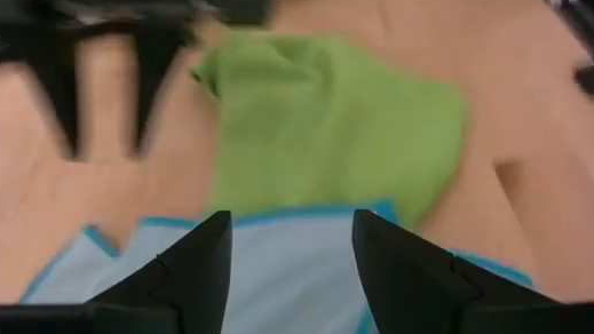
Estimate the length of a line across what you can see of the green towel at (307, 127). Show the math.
Real span ≈ 16.1 cm
Opposite edges: (220, 121), (462, 139)
Span in pixels = √((462 − 220)² + (139 − 121)²) = 243 px
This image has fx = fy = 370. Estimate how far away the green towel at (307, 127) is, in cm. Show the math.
Depth = focal length × real span / span in pixels = 370 × 16.1 / 243 = 24.5 cm
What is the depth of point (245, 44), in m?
0.270
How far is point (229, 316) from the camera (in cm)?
19.7
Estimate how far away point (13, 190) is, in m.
0.326
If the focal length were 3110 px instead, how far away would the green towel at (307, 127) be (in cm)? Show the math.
Depth = focal length × real span / span in pixels = 3110 × 16.1 / 243 = 206.1 cm
